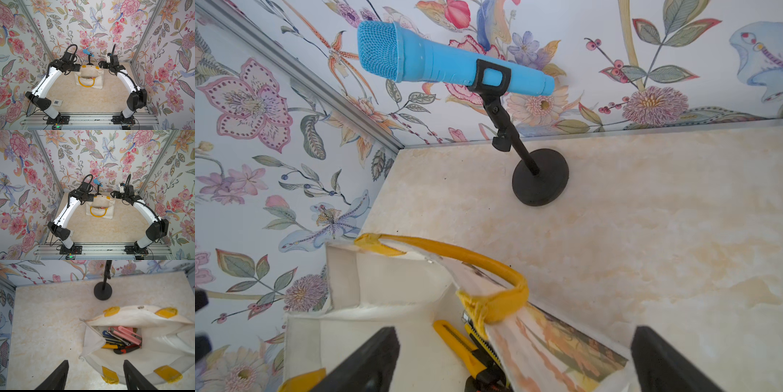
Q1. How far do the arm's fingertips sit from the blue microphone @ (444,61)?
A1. Roughly 0.260 metres.

